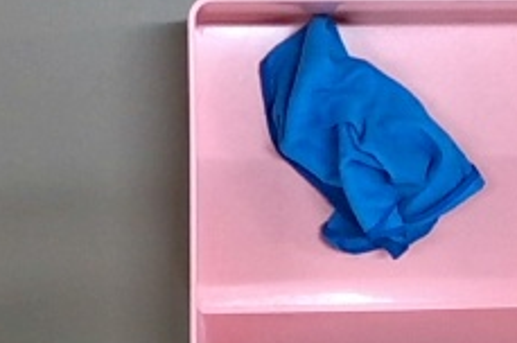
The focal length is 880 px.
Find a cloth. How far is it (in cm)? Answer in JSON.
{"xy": [362, 136], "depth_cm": 59.7}
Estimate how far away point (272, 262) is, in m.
0.658
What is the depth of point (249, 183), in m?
0.650
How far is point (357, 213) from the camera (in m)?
0.600
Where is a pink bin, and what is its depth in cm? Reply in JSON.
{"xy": [436, 341], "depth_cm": 60.8}
